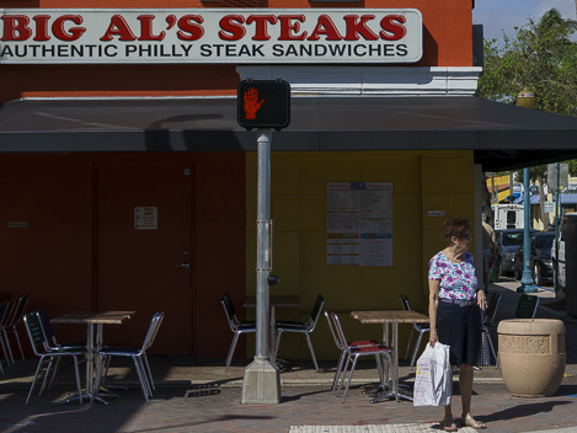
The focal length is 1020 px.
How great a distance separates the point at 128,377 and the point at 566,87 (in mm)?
29829

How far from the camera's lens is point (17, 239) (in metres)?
12.5

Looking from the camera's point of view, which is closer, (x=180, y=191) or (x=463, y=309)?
(x=463, y=309)

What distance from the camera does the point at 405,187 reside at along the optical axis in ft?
39.6

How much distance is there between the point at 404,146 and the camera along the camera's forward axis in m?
10.1

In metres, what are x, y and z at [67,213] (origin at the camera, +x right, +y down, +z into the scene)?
(-2.63, -0.05, 12.45)

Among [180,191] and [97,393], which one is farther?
[180,191]

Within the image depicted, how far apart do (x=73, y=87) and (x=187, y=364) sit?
3.55m

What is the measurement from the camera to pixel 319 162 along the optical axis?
477 inches

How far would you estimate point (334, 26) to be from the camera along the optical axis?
1202 centimetres

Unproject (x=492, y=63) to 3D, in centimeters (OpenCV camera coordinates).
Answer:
(797, -597, 3909)

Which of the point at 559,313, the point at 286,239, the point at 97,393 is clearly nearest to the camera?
the point at 97,393

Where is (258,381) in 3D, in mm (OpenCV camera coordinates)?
(-266, 1535, 9694)

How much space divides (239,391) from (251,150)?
7.85ft

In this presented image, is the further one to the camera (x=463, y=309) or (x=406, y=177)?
(x=406, y=177)

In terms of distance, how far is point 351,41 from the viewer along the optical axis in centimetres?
1203

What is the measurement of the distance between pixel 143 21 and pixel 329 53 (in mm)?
2227

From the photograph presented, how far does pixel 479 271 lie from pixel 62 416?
580 cm

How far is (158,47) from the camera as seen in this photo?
12109 mm

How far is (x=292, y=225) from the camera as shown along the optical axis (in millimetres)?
12011

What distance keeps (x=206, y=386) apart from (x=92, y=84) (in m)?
4.04

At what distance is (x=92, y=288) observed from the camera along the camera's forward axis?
12437 millimetres

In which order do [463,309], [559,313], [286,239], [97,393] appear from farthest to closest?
[559,313], [286,239], [97,393], [463,309]
